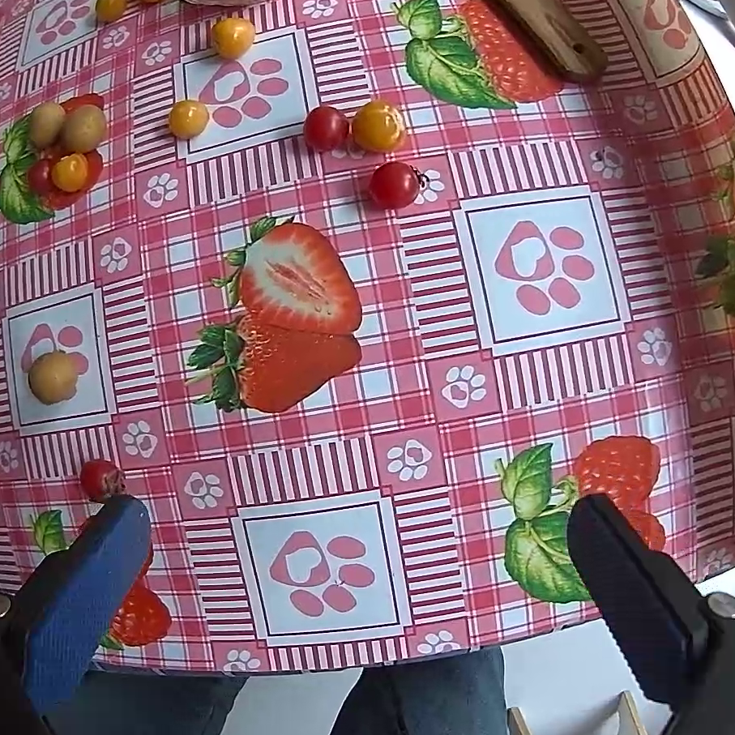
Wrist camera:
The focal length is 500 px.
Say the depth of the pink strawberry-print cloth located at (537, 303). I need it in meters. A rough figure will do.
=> 0.22 m
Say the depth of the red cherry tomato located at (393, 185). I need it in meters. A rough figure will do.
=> 0.21 m
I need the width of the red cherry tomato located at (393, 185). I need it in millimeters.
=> 22 mm
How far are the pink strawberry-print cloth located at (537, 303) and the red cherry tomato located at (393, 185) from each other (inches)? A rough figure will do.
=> 3 in
